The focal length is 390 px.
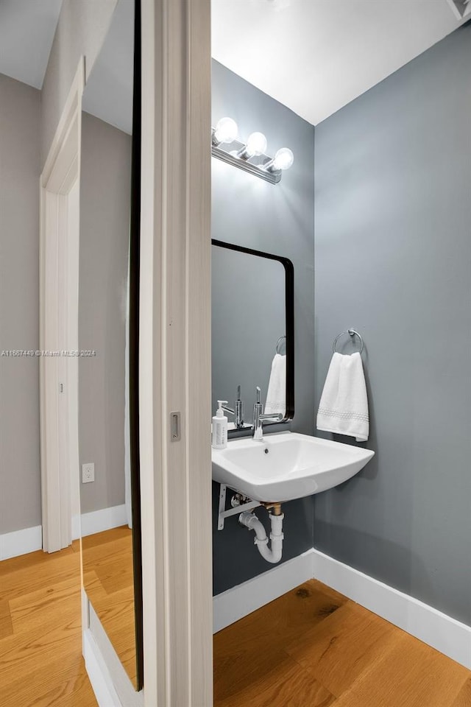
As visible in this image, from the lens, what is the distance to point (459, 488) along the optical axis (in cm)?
147

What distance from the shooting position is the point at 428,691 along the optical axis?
4.30ft

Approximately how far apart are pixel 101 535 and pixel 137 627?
30cm

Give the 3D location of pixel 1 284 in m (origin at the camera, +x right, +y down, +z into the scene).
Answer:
(-1.30, -0.38, 2.14)

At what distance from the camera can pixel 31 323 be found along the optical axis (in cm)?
223

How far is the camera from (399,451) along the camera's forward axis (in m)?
1.66

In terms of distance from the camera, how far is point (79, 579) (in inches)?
76.2

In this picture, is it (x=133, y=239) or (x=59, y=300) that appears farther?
(x=59, y=300)

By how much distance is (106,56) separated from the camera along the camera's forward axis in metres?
1.07

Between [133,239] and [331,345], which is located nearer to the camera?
[133,239]

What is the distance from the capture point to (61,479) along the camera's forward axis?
224 cm

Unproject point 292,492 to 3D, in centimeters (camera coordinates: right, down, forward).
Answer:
(19, 47, 130)

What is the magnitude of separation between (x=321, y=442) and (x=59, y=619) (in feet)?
4.43

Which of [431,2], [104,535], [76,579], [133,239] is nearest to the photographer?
[133,239]

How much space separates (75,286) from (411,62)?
1894mm

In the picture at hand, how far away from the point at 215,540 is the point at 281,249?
1.35 metres

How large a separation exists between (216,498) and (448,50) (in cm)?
201

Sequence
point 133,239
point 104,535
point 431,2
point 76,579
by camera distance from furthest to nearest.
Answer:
point 76,579
point 431,2
point 104,535
point 133,239

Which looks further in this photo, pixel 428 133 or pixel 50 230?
pixel 50 230

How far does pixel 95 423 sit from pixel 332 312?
1.27 metres

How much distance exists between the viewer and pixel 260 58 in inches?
64.2

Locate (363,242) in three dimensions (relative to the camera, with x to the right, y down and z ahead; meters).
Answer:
(0.60, -0.52, 1.80)

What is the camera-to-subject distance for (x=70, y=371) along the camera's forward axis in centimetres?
220
